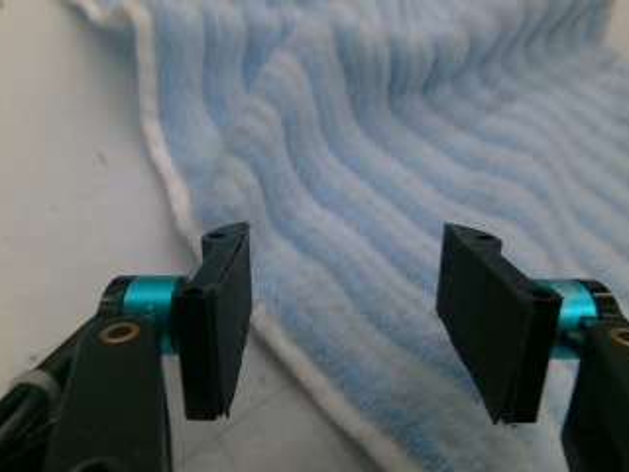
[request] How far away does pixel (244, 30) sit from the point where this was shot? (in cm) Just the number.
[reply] 16.1
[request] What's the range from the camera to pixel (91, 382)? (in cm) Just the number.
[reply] 5.4
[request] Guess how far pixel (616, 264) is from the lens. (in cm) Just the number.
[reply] 15.3
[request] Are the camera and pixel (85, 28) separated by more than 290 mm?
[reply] nope
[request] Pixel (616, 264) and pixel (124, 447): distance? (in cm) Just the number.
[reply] 16.7
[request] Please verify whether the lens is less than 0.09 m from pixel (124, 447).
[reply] yep
